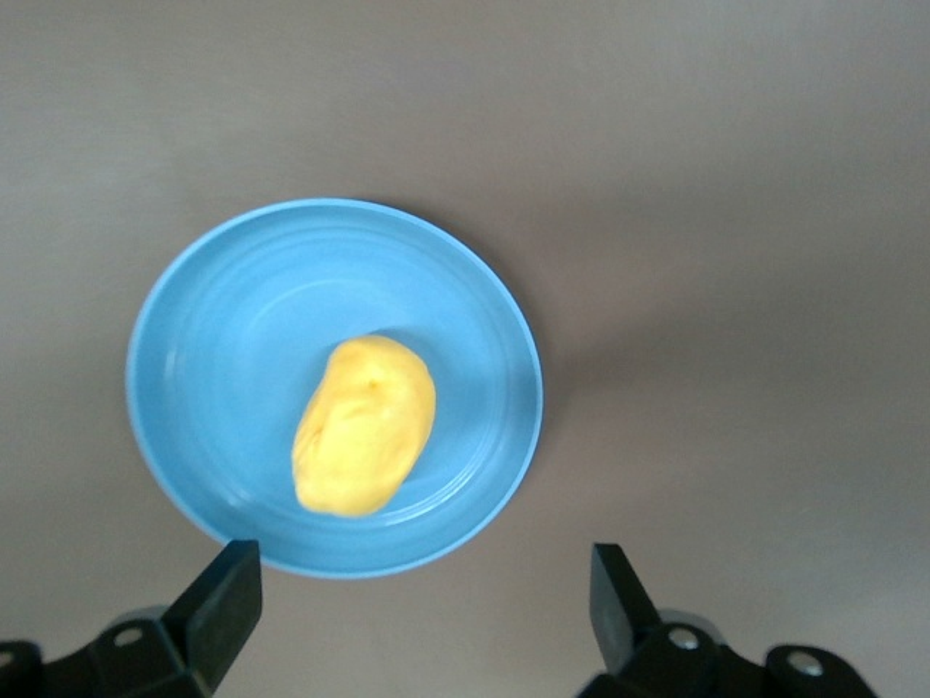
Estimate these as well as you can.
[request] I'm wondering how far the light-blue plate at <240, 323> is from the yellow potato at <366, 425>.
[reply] about 0.089 meters
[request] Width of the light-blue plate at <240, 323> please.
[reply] about 0.198 meters
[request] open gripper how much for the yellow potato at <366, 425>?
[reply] about 0.056 meters
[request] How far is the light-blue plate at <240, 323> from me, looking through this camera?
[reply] about 0.280 meters
